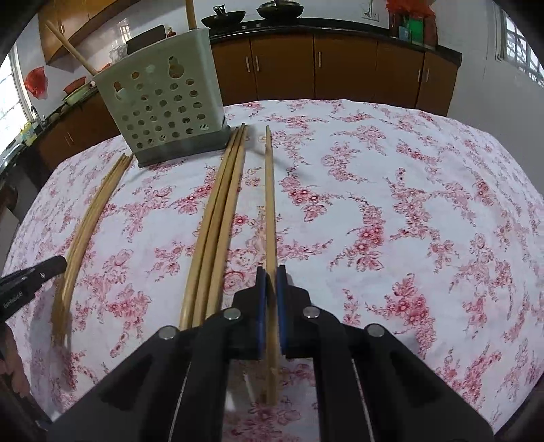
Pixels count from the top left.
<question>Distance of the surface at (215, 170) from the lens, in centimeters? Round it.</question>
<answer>21 centimeters</answer>
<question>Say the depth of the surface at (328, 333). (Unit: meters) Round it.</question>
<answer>0.06 meters</answer>
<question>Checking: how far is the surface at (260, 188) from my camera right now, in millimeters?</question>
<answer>183 millimeters</answer>
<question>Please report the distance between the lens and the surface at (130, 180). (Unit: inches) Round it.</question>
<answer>9 inches</answer>
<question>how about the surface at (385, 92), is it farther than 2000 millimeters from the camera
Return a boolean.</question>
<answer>false</answer>
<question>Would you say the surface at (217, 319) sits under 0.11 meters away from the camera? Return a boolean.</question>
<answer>true</answer>
